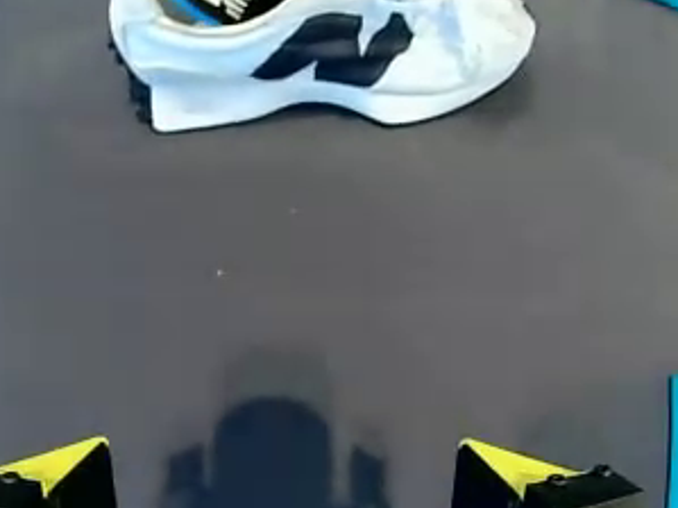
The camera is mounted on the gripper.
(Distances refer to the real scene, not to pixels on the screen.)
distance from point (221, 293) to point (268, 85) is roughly five inches
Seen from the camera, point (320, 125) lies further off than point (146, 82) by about two inches.
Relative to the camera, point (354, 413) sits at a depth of eleven inches.
